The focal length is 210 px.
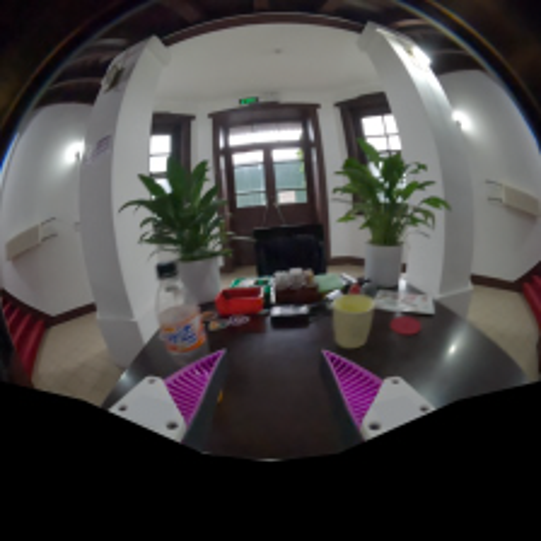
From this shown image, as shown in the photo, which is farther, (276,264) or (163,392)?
(276,264)

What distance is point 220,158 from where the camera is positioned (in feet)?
10.840

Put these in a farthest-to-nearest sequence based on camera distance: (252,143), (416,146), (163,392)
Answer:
(252,143)
(416,146)
(163,392)

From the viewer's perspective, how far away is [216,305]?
72.2 cm

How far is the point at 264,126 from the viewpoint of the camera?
3.304 m

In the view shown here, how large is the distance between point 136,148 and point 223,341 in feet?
4.864

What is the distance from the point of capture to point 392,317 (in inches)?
21.92

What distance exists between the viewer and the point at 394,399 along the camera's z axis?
68 mm

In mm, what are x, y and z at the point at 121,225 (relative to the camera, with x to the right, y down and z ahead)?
(-967, -281, 1085)

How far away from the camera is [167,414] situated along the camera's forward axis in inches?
2.40

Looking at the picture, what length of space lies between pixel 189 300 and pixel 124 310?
1.225 m

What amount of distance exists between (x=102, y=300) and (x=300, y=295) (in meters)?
1.451

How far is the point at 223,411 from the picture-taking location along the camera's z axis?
1.025 ft

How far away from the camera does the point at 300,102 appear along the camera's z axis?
2818 millimetres

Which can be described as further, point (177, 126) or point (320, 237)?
point (177, 126)

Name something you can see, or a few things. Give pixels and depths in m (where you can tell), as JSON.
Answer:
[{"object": "doorway", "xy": [269, 170], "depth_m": 3.571}, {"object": "dark bowl", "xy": [291, 310], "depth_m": 0.635}, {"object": "dark round table", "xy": [271, 363], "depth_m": 0.448}, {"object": "pink label", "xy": [182, 329], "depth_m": 0.341}, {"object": "red chair", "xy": [20, 334]}, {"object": "yellow cup", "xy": [356, 317], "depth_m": 0.415}]

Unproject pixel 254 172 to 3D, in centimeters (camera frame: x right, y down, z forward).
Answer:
(-31.5, -178.6, 361.3)

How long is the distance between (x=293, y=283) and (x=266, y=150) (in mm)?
3535
